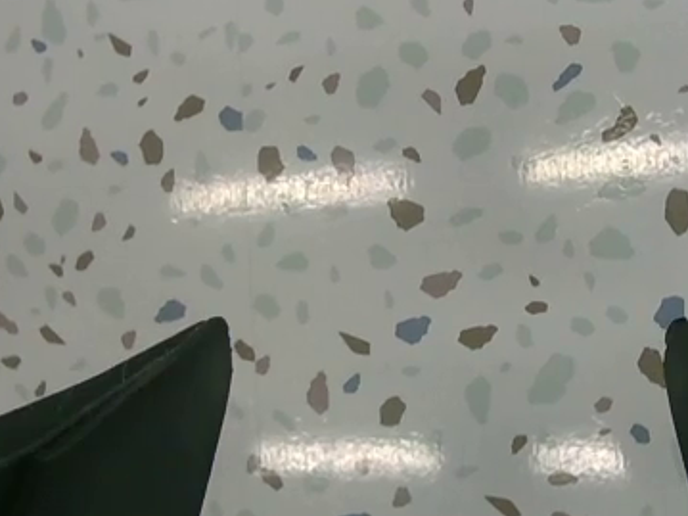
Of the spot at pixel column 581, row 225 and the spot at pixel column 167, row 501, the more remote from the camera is the spot at pixel column 581, row 225.
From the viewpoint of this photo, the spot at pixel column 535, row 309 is 14 inches away.
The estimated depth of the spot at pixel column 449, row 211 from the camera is 14 inches.
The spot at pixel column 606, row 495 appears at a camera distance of 13 inches.
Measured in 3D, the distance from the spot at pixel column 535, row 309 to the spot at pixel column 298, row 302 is 5 inches.
